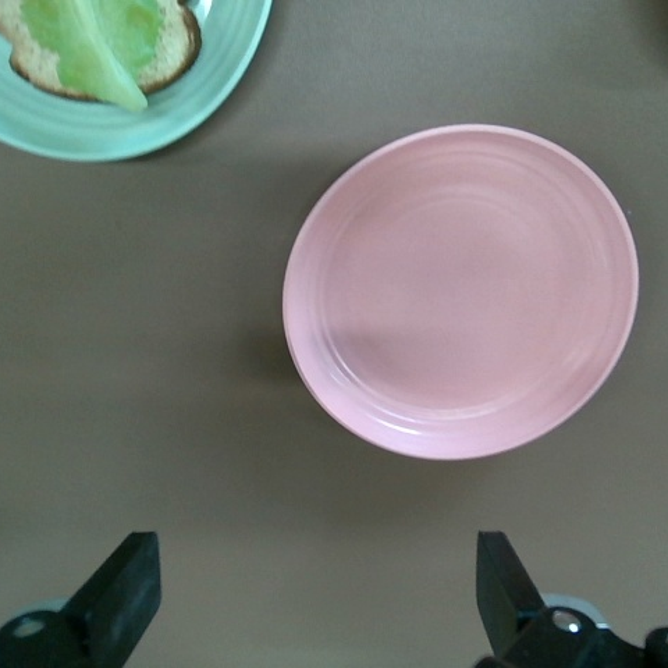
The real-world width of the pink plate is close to 0.197 metres.
